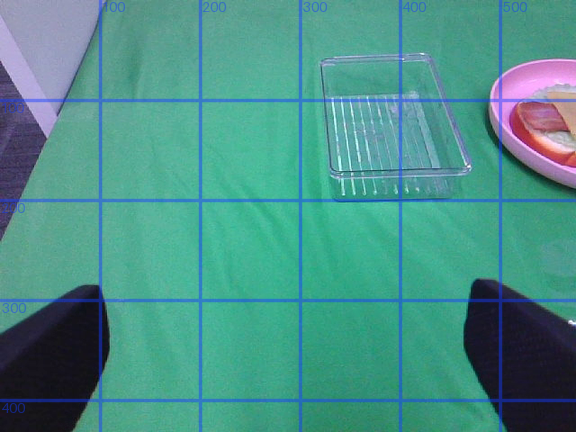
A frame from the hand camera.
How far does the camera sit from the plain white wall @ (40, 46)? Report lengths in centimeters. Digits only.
54.8

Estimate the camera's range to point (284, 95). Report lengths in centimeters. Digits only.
59.1

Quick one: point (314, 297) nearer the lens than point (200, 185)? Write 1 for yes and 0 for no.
1

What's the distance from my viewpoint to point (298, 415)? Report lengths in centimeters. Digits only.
37.7

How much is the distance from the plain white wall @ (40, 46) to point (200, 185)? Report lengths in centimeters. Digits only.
21.8

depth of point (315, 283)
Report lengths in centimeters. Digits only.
44.3

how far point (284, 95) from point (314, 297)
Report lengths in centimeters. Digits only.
25.0

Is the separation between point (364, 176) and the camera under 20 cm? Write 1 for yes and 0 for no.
0

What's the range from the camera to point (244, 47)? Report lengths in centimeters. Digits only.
64.9

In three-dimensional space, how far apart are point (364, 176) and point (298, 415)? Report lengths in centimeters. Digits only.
20.3

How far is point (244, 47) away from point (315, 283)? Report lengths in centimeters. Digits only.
33.4

